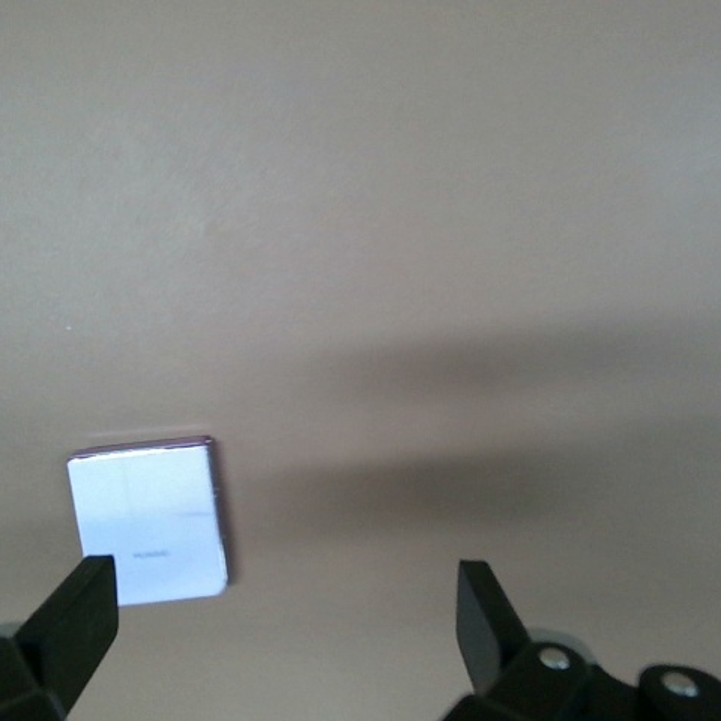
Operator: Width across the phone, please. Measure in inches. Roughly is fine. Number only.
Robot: 3
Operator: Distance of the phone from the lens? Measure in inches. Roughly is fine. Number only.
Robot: 12
